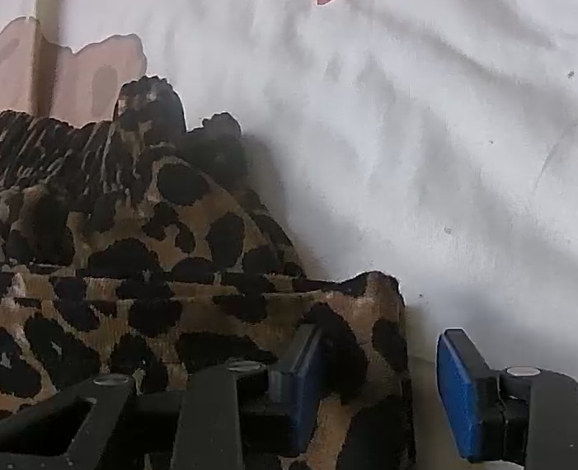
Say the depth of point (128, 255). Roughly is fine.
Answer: 21 centimetres
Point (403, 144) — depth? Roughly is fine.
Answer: 21 centimetres
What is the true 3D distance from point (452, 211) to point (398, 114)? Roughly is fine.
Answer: 5 centimetres
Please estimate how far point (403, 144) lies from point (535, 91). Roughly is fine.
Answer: 5 centimetres
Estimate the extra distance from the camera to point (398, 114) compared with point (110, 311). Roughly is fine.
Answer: 6 centimetres
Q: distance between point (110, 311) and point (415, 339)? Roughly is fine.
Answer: 9 centimetres
